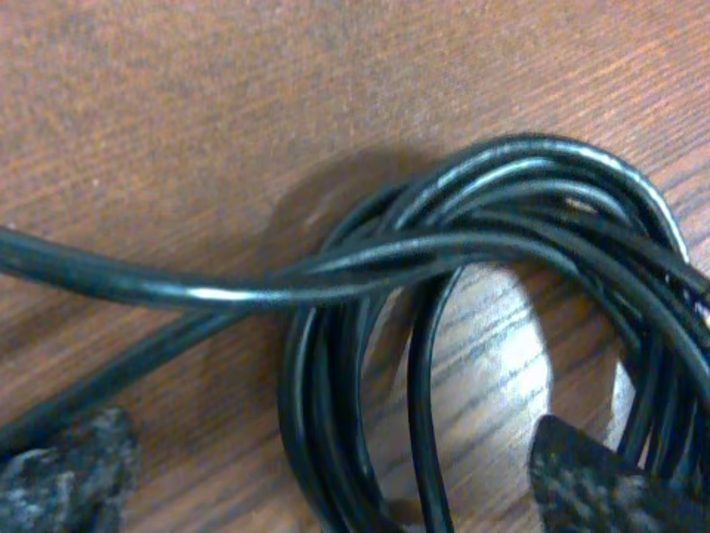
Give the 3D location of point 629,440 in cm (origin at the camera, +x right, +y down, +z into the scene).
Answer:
(7.7, 4.9, 13.6)

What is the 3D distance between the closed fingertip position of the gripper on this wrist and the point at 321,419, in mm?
12

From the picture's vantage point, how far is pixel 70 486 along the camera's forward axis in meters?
0.070

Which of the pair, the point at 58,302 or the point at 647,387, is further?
the point at 647,387

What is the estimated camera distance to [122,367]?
10.1cm

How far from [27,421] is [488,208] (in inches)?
4.46

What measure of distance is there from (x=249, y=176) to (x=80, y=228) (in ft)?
0.133

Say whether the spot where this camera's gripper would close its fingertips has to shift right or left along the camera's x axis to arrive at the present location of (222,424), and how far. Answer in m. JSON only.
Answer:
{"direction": "left", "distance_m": 0.027}

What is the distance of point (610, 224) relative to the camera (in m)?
0.132

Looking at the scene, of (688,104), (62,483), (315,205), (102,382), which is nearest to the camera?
(62,483)

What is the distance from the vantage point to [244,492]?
108 millimetres

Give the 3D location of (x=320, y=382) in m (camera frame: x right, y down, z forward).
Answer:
(-0.008, 0.026, 0.107)

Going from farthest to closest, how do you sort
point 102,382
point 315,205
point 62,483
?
point 315,205 → point 102,382 → point 62,483

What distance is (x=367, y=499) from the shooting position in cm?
10.8

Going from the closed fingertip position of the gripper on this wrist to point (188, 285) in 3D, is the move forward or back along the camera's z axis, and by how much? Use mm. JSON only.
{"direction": "back", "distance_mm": 19}

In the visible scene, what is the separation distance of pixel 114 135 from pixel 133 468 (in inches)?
2.93

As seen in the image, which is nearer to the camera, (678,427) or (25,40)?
(25,40)

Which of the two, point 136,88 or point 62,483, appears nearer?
point 62,483

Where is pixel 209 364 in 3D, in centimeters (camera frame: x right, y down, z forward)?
(-3.4, 2.3, 11.0)

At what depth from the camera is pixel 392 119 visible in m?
0.136

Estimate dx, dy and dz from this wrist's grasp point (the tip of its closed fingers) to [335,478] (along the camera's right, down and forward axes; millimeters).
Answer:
(-1, 13, 10)

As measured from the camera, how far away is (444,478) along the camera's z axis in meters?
0.124

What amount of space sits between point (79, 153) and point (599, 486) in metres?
0.123

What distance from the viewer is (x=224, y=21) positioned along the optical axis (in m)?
0.125

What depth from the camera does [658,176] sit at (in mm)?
165

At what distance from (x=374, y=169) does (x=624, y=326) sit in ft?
0.279

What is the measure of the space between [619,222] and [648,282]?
1.8cm
